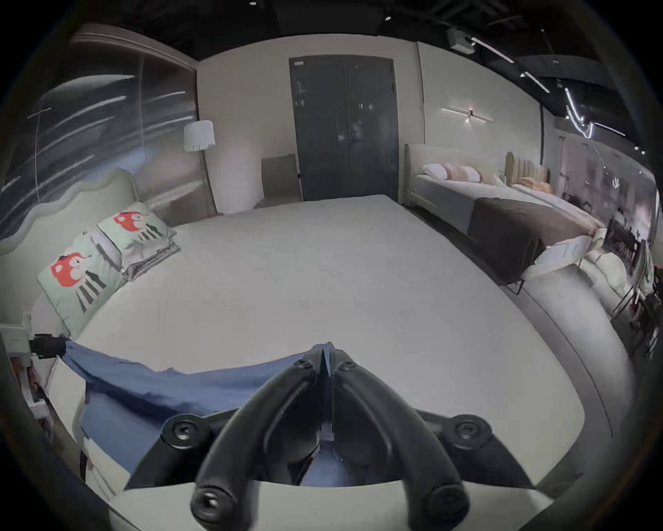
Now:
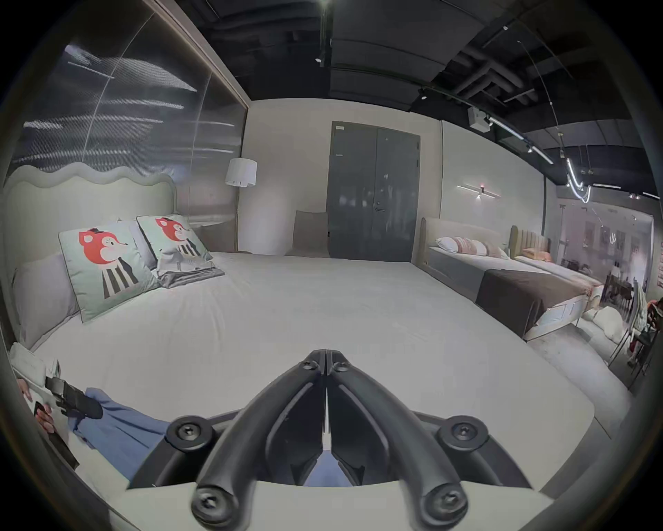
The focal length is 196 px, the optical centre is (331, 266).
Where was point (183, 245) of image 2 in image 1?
[144, 231]
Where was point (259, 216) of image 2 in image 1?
[230, 172]
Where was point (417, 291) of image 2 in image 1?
[378, 231]
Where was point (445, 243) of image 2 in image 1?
[433, 170]
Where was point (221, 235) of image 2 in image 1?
[193, 203]
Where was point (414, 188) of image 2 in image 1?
[392, 114]
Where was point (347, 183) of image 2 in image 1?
[316, 118]
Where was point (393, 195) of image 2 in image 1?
[369, 124]
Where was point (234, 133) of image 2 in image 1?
[187, 99]
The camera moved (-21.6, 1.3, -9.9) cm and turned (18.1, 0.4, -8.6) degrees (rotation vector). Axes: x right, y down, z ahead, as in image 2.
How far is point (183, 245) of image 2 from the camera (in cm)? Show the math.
Same point in image 1: (144, 231)
Lens distortion: too large to triangulate
Depth by eye ≈ 92.5 cm
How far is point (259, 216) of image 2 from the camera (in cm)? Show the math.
Same point in image 1: (230, 172)
Lens distortion: too large to triangulate
Depth by eye ≈ 278.7 cm
